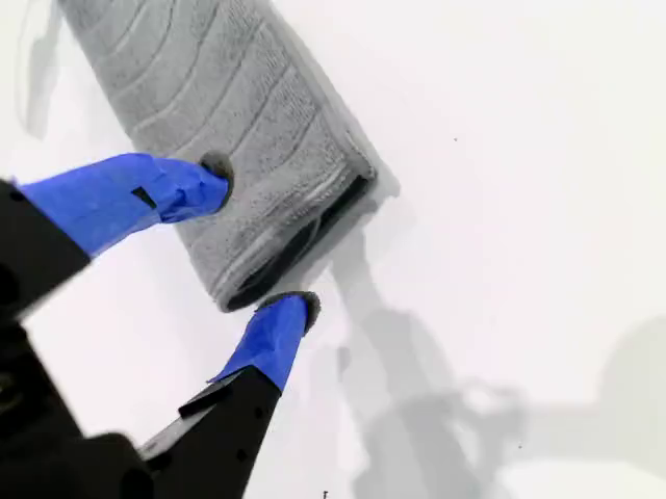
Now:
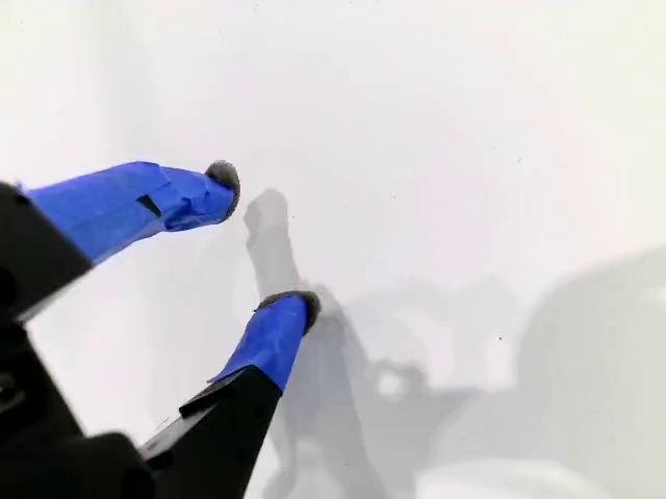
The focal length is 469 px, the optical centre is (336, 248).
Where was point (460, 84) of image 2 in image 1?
[419, 258]
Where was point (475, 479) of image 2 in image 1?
out of view
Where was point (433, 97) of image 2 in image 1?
[402, 269]
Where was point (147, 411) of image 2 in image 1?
out of view
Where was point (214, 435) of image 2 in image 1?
on the gripper
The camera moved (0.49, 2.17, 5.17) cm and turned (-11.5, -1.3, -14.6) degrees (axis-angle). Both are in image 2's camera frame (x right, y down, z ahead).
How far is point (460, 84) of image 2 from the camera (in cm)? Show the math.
Same point in image 1: (419, 258)
Lens distortion: small
Without the rotation = (419, 258) rotated by (11.5, 1.3, 14.6) degrees = (438, 186)
Parallax in y = 186 - 84 = 102 px
Pixels from centre = 186 - 248 = -62 px
Depth = (focal length * move down - pixels from centre * move ahead) / parallax = (469 * 2.17 - (-62) * 5.17) / 102 = (1017.73 - (-320.54)) / 102 = 1338.27 / 102 = 13.1 cm
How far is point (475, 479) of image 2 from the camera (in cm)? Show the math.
Same point in image 1: out of view, so can't triangulate
Depth ~ 13.9 cm
